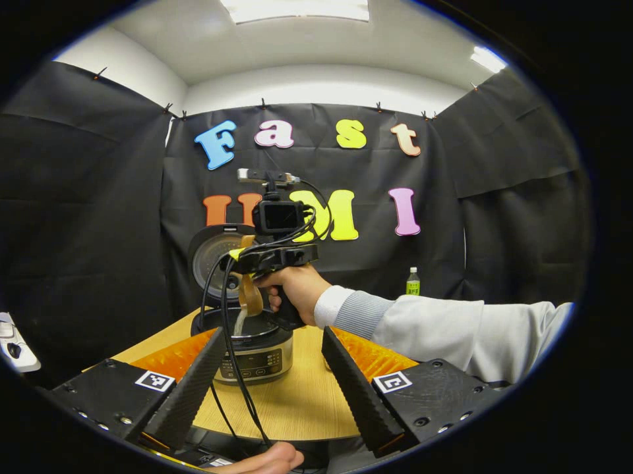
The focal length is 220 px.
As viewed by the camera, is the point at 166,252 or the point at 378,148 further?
the point at 378,148

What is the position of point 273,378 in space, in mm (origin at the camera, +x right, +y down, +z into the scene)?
(-80, 354, 357)

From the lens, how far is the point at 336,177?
112.4 cm

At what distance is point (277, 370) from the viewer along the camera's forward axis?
34.8 centimetres

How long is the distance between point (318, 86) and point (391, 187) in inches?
43.75

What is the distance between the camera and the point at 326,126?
1137 mm

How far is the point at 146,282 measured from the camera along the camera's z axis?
778 millimetres

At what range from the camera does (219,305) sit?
49.4 cm

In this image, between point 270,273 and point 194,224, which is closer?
point 270,273

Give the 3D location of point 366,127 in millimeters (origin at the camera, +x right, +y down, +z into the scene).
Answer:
(350, -798, 1165)

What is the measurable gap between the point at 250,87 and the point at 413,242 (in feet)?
6.761

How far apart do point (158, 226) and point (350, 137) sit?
126.1 centimetres

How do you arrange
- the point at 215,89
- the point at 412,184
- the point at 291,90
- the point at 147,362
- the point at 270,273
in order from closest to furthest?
the point at 147,362 → the point at 270,273 → the point at 412,184 → the point at 291,90 → the point at 215,89

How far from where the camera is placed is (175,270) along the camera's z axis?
3.110 ft

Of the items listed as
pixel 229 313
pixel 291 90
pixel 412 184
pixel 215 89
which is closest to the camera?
pixel 229 313

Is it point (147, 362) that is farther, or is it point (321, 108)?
point (321, 108)

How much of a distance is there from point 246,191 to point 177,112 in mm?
940

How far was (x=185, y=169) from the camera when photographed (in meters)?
0.978

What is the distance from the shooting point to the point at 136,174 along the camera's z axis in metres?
0.734

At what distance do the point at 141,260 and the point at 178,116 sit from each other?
1.120 meters

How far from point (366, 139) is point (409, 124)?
0.426m

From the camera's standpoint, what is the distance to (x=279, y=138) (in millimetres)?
1098

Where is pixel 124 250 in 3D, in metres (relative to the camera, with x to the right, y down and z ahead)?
(-0.887, 0.070, 0.673)
